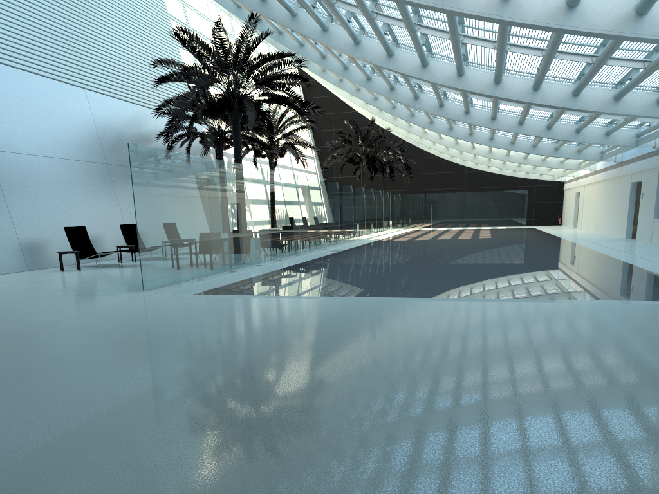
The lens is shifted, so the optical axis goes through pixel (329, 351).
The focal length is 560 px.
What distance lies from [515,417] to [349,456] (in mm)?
1259

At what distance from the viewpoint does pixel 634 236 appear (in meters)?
25.2

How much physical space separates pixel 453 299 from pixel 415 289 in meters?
1.45

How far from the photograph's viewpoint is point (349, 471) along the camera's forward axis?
3.01m

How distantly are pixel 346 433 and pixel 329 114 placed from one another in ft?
151

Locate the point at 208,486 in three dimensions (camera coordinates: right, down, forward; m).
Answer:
(-0.62, 0.70, 2.88)

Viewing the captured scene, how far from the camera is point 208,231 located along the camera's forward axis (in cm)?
1292

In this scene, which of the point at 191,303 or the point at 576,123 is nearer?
the point at 191,303

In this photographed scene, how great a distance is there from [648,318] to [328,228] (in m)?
17.2

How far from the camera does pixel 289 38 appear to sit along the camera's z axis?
21.0 meters

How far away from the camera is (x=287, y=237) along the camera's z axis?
18.2 m

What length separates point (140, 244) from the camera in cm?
1039

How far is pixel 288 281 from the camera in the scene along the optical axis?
11978 millimetres

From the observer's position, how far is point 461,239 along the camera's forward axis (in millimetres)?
27083

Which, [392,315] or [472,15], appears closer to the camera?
[392,315]

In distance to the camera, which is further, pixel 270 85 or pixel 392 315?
pixel 270 85

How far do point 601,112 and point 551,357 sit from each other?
11.5 meters

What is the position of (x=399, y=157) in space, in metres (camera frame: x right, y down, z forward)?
(4.34, -12.07, 34.87)

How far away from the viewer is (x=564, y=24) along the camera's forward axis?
8328 mm

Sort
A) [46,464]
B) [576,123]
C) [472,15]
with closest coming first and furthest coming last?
[46,464] < [472,15] < [576,123]

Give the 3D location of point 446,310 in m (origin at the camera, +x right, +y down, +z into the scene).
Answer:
(1.62, -0.57, 7.79)

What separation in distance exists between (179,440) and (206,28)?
32.0m

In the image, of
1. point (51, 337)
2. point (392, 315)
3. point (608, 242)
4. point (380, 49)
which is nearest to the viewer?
point (51, 337)
